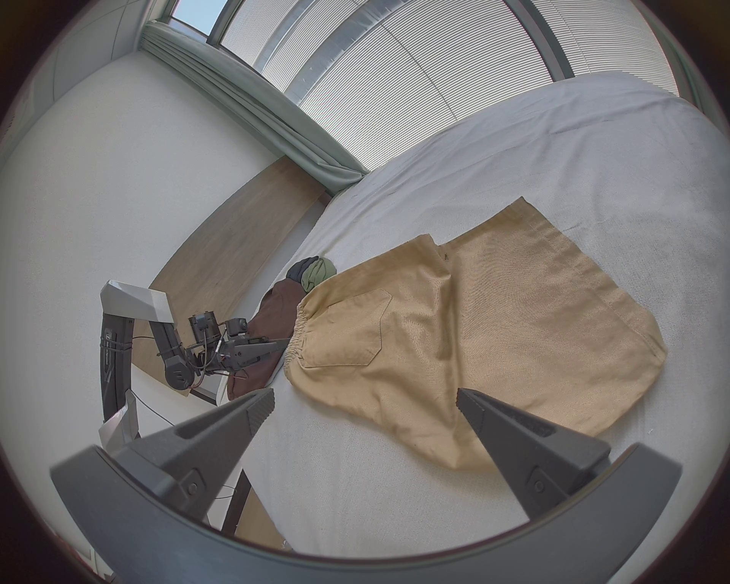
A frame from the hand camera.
**Question:** In this picture, how far from the camera is the spot at pixel (x=337, y=314)?
a: 50 inches b: 26 inches c: 99 inches d: 13 inches
**Answer:** d

**Question:** Which object, the spot at pixel (x=307, y=122) or the spot at pixel (x=526, y=304), has more distance to the camera?
a: the spot at pixel (x=526, y=304) b: the spot at pixel (x=307, y=122)
**Answer:** b

**Question:** What distance separates the spot at pixel (x=282, y=246) from the camera?
a: 79 inches b: 42 inches
**Answer:** b

